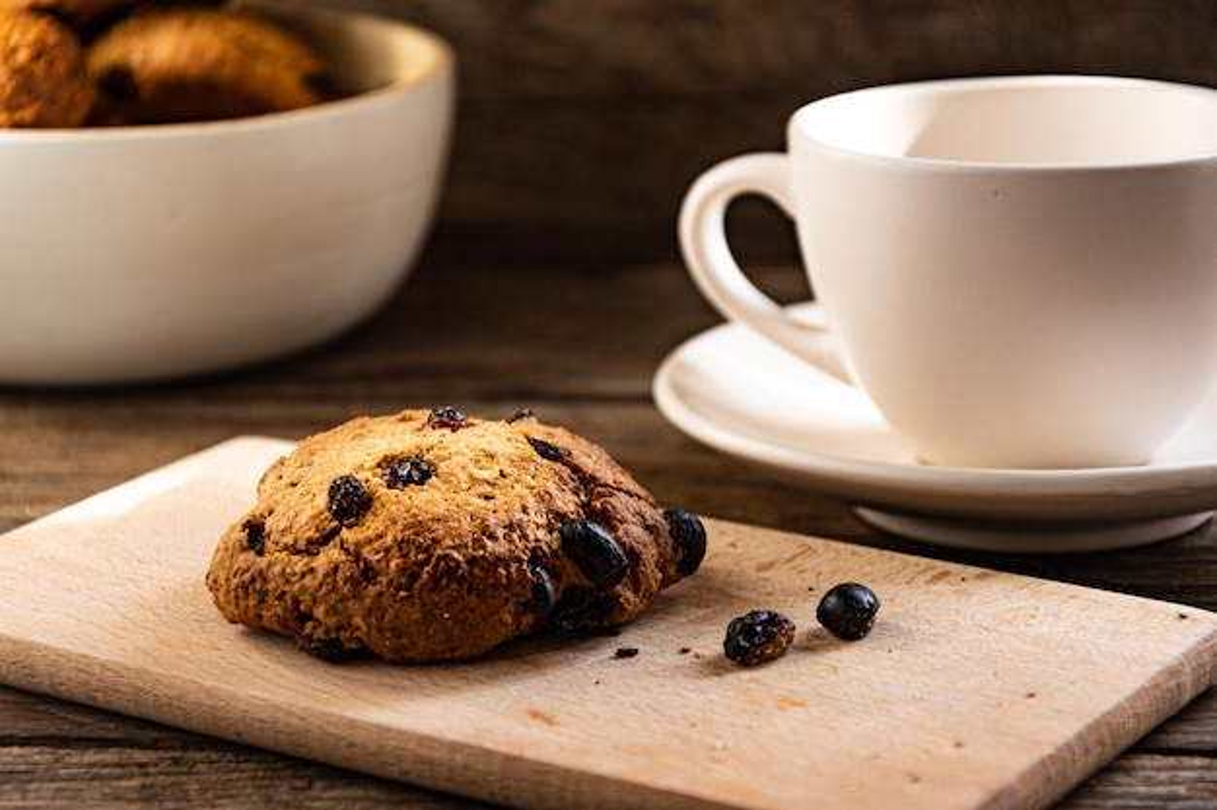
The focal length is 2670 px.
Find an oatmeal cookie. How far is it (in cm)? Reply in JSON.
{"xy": [448, 540], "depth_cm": 40.2}
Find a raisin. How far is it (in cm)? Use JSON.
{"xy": [759, 638], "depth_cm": 39.9}
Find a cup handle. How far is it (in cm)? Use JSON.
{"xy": [728, 270], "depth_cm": 51.8}
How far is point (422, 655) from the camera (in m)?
0.398
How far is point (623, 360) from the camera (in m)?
0.617
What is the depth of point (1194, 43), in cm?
67.8
